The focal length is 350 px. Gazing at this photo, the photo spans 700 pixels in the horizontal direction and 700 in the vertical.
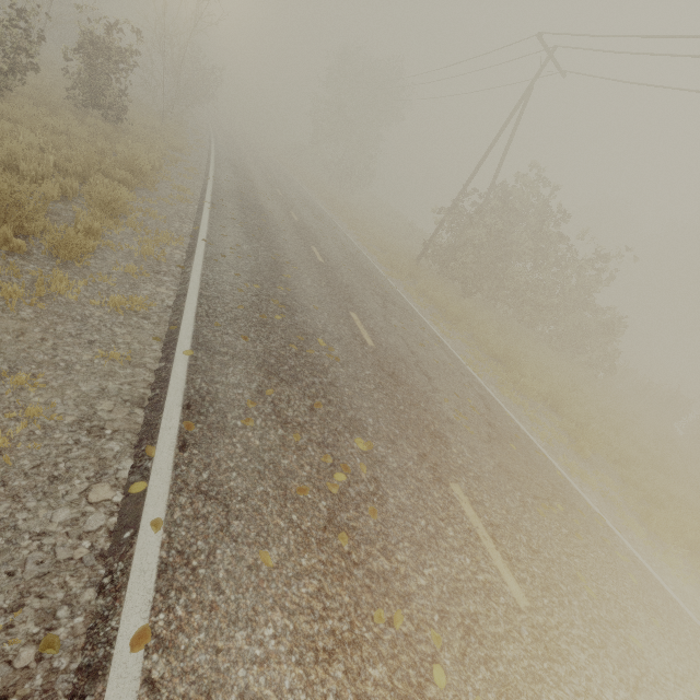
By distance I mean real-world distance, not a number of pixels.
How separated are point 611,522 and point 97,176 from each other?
13201 millimetres

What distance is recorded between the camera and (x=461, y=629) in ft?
10.3

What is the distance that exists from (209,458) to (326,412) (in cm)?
177

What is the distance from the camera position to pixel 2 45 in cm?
979

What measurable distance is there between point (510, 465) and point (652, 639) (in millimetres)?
2532

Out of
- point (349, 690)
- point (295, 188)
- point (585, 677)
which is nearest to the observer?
point (349, 690)

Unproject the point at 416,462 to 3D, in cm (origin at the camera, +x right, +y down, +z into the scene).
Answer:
(92, 156, 487)

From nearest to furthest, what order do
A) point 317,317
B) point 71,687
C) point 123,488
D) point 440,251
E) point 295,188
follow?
point 71,687 < point 123,488 < point 317,317 < point 440,251 < point 295,188

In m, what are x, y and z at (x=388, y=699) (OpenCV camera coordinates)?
(0.28, 2.48, 2.49)

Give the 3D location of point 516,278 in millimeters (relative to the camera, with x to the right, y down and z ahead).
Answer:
(8355, -3588, 17531)

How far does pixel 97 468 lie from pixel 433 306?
1361 centimetres

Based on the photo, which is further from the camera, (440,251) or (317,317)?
(440,251)

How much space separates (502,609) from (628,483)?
7.37 meters

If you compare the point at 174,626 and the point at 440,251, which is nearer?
the point at 174,626

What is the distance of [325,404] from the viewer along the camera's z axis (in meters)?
5.06

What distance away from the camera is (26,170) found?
6.76 m

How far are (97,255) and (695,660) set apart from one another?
33.8 feet

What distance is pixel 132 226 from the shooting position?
7547mm

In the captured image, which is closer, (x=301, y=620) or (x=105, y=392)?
(x=301, y=620)

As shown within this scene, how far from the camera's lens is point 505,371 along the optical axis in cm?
1174

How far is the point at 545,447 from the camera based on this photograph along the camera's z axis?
801 cm

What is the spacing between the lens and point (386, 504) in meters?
3.98
